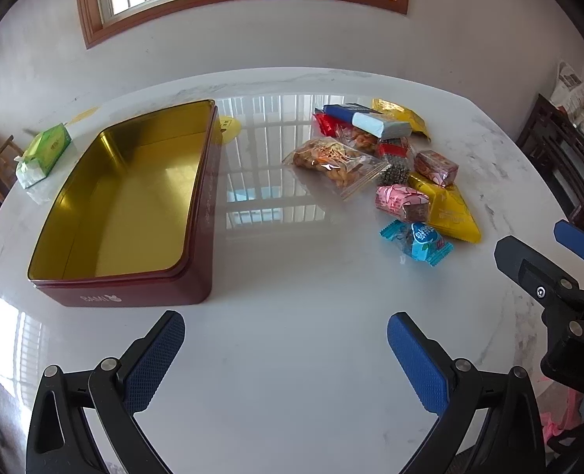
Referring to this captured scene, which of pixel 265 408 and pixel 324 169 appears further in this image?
pixel 324 169

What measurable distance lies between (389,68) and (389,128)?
1.130 m

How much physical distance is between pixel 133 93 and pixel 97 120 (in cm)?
13.3

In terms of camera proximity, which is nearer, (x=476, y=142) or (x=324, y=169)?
(x=324, y=169)

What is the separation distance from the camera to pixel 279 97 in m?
0.360

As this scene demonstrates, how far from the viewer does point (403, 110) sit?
0.304 m

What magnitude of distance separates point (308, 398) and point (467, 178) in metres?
0.319

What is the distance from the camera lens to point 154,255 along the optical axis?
18.3cm

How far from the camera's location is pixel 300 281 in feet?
0.571

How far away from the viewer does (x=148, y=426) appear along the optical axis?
10.4cm

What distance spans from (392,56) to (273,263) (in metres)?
1.277

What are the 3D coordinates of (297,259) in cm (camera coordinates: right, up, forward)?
(0.4, -1.7, 18.4)

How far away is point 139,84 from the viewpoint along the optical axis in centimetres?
82.1

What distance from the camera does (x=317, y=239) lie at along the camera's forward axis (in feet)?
0.640

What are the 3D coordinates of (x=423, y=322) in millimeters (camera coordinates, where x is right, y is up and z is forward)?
(100, -64, 154)

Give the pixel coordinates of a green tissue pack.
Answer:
(45, 154)

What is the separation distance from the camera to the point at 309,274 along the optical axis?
0.177m
